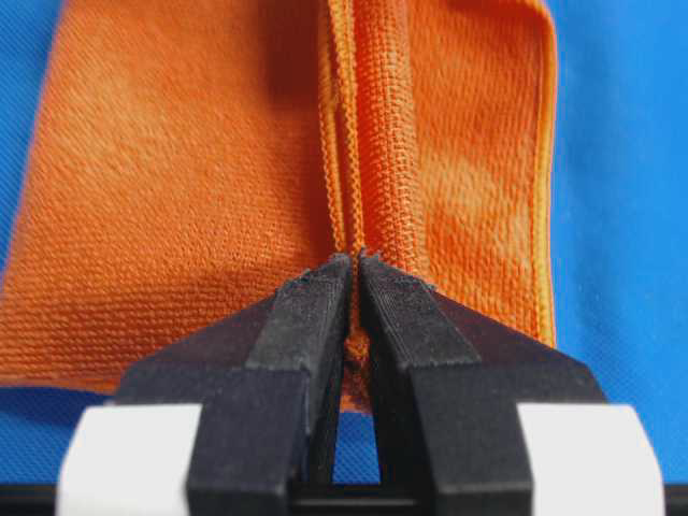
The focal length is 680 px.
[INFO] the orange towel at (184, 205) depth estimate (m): 0.178
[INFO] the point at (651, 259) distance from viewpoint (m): 0.203
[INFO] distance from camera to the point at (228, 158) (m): 0.185
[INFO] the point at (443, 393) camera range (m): 0.073
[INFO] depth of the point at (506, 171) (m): 0.190
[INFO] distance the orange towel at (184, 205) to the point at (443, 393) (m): 0.120
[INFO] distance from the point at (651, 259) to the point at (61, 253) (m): 0.166
